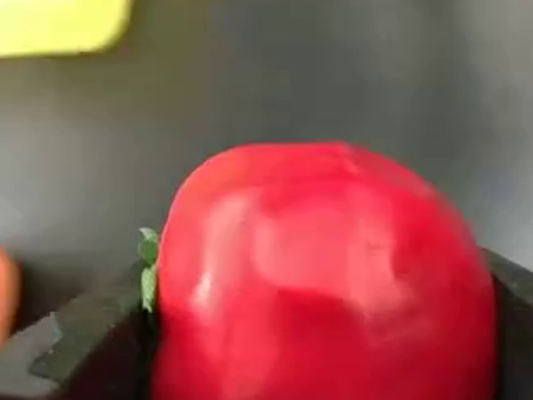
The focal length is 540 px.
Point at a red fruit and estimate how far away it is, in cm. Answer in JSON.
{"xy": [323, 370], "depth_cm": 7.3}
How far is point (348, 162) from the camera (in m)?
0.090
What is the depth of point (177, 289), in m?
0.084
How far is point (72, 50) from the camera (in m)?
0.317
